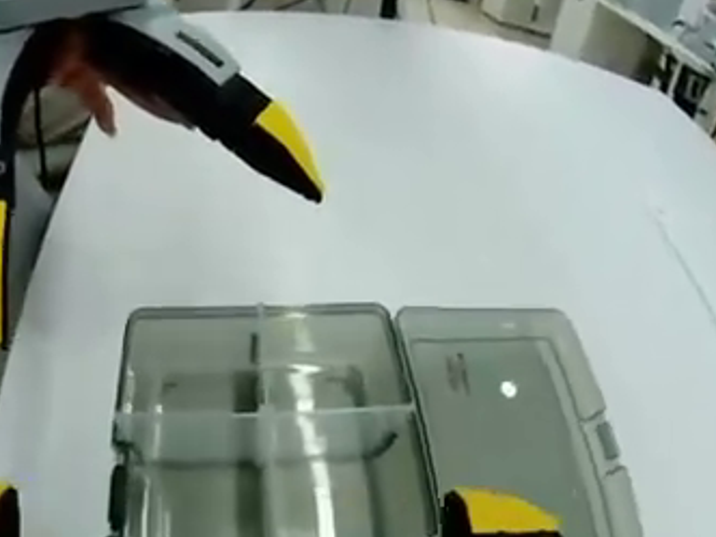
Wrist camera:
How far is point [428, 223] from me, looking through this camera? 0.327 meters
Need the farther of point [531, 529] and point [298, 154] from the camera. point [298, 154]
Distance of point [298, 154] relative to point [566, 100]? 0.578 meters
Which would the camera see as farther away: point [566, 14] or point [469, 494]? point [566, 14]
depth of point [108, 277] 0.239 meters
